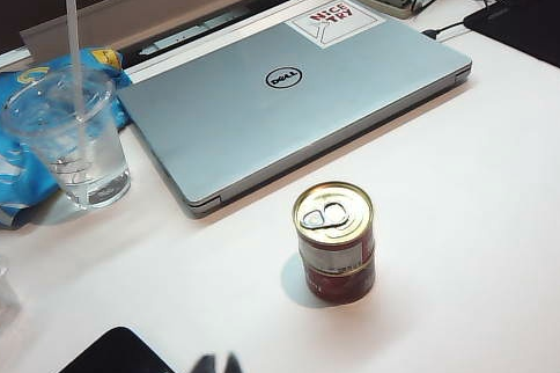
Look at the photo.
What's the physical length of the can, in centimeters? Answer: 8.7
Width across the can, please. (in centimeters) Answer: 4.9
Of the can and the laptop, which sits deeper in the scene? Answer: laptop
